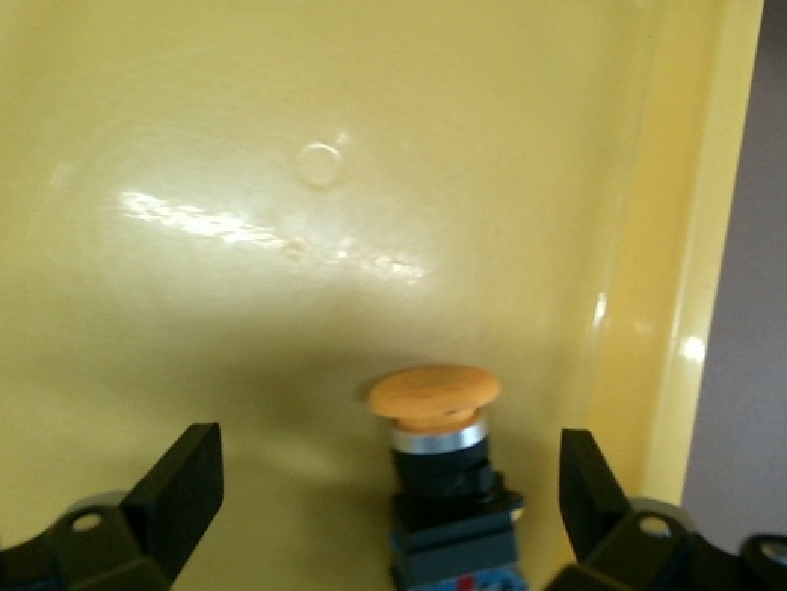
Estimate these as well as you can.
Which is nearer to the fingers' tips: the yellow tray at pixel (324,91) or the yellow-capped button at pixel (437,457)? The yellow-capped button
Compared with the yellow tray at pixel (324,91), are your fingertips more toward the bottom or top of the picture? Bottom
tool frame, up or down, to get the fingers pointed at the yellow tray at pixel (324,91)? Up
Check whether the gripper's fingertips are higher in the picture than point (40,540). Yes
